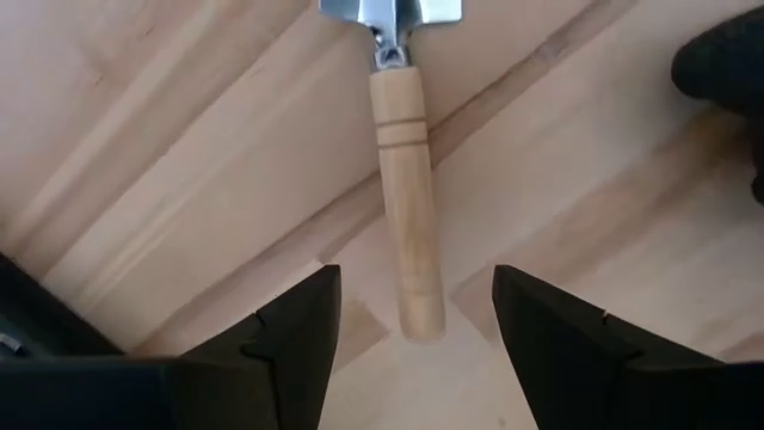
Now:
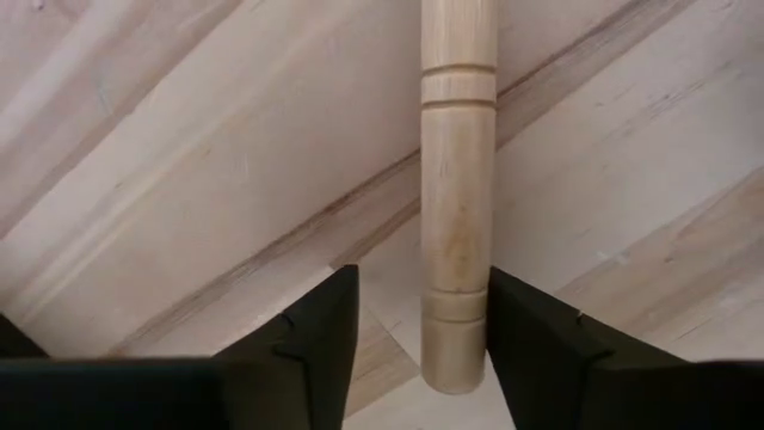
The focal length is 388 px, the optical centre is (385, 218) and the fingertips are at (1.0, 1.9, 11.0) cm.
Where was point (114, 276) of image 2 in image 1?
[156, 272]
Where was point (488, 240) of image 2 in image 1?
[434, 236]
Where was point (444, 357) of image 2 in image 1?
[413, 318]
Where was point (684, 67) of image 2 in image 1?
[564, 104]
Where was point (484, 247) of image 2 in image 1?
[430, 242]
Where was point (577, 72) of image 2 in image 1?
[482, 113]
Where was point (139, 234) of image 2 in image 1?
[174, 240]
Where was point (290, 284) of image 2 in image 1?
[288, 274]
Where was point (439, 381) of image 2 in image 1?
[412, 335]
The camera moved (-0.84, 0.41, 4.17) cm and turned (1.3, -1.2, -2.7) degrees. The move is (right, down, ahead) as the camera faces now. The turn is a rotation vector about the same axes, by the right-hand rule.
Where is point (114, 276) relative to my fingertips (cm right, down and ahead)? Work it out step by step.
Match in image 1: (156, 272)
Lens distortion: small
With the camera's turn undone = (156, 272) rotated by (-1.3, 1.2, 2.7) degrees = (164, 270)
Shift in x = 164 - 114 = 50 px
Pixels from centre = 164 - 385 = -221 px
Depth = (focal length * move right - pixels from centre * move ahead) / shift = (388 * (-0.84) - (-221) * 4.17) / 50 = (-325.92 - (-921.57)) / 50 = 595.65 / 50 = 11.9 cm
Right of the camera = (x - centre x) * depth / focal length = (114 - 385) * 11.9 / 388 = -8.3 cm
Down from the camera = (y - centre y) * depth / focal length = (276 - 218) * 11.9 / 388 = 1.8 cm
Offset = (right, down, depth) - fingertips = (-8.3, 1.8, 11.9) - (1.0, 1.9, 11.0) = (-9.3, -0.1, 0.9) cm
Would closing now pinch that exact spot? no
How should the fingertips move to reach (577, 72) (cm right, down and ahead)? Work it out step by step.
Match in image 1: (482, 113)
Lens distortion: small
With the camera's turn undone = (482, 113) rotated by (-1.3, 1.2, 2.7) degrees = (495, 127)
Shift in x = 495 - 577 = -82 px
Pixels from centre = 495 - 385 = 110 px
Depth = (focal length * move right - pixels from centre * move ahead) / shift = (388 * (-0.84) - 110 * 4.17) / (-82) = (-325.92 - 458.7) / (-82) = -784.62 / (-82) = 9.6 cm
Right of the camera = (x - centre x) * depth / focal length = (577 - 385) * 9.6 / 388 = 4.8 cm
Down from the camera = (y - centre y) * depth / focal length = (72 - 218) * 9.6 / 388 = -3.6 cm
Offset = (right, down, depth) - fingertips = (4.8, -3.6, 9.6) - (1.0, 1.9, 11.0) = (3.8, -5.5, -1.4) cm
Would closing now pinch that exact spot? no
